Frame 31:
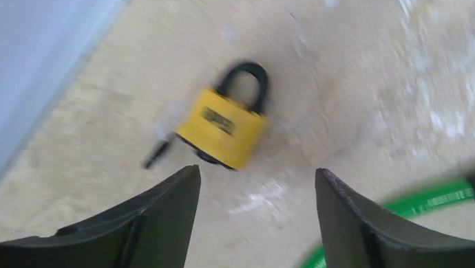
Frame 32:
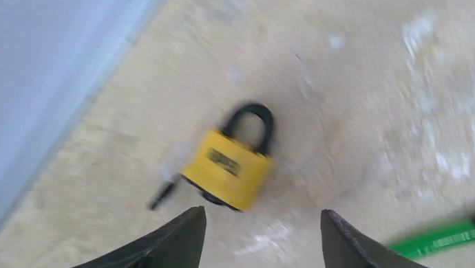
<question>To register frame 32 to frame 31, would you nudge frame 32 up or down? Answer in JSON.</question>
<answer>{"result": "up"}</answer>
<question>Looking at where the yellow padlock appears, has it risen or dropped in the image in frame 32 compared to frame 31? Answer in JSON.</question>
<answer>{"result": "dropped"}</answer>
